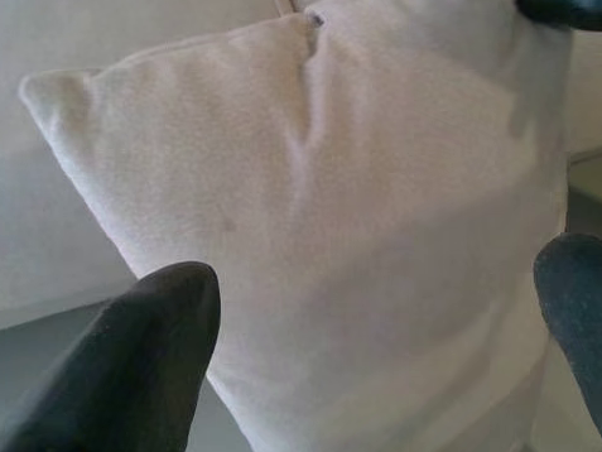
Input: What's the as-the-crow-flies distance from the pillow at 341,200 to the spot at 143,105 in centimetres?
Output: 9.6 centimeters
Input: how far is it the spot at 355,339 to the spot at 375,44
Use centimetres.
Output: 15.0 centimeters
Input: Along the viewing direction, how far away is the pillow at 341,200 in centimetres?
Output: 23.5 centimeters
